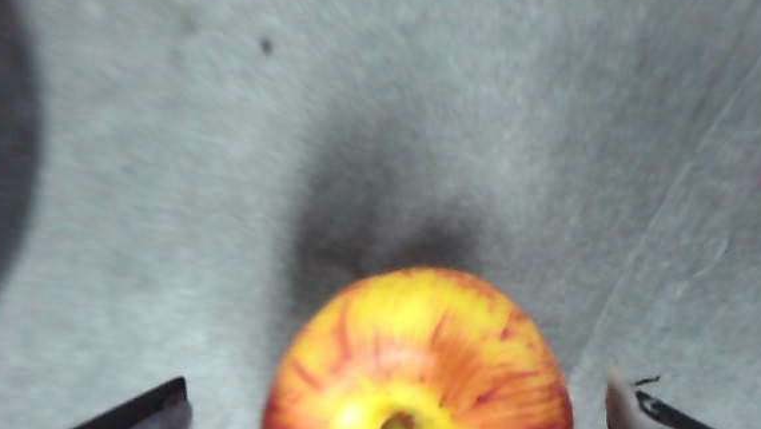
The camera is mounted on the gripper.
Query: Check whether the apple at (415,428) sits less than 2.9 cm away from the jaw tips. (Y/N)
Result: Y.
